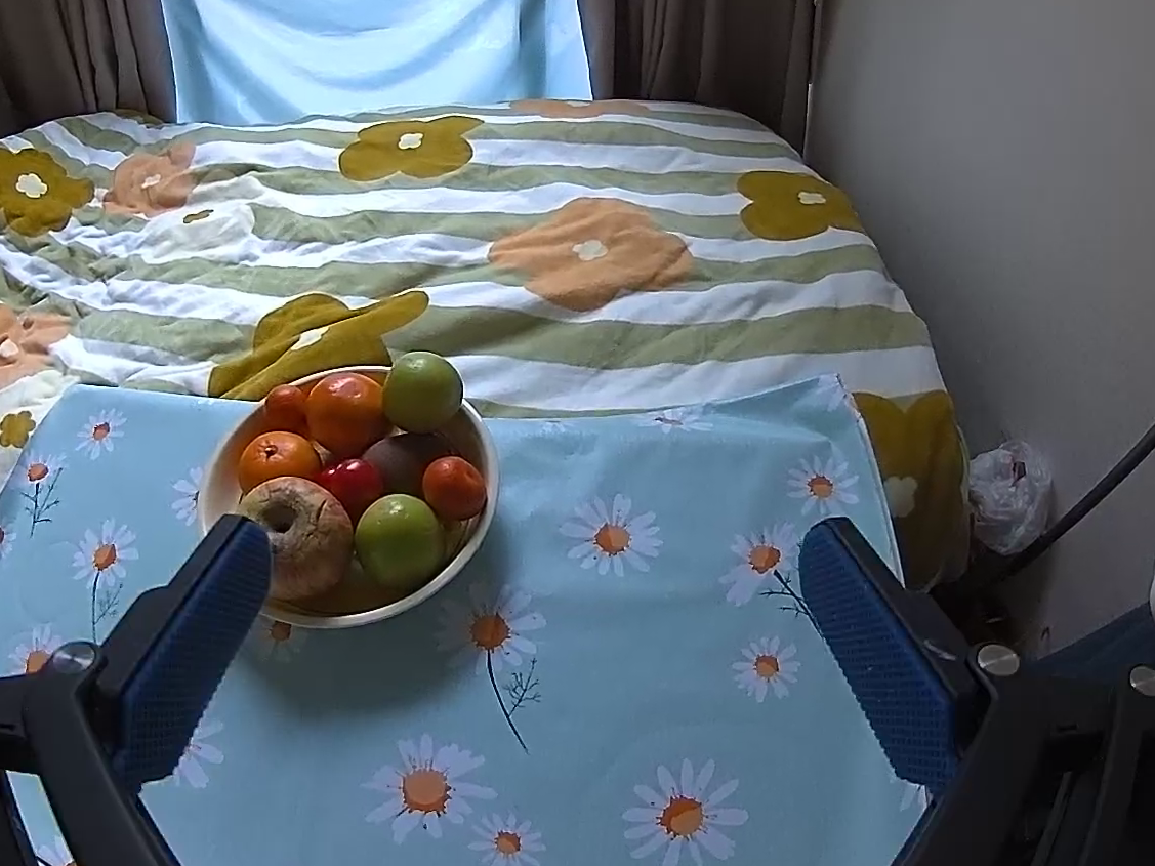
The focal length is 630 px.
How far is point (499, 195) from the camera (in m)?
1.036
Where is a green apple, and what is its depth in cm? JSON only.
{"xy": [401, 535], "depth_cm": 33.0}
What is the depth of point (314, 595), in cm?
31.9
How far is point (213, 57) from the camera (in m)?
1.421
